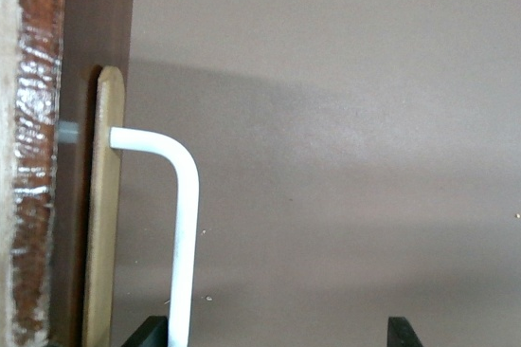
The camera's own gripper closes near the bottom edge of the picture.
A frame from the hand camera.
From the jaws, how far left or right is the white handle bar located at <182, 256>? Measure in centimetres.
It's 3.2 centimetres left.
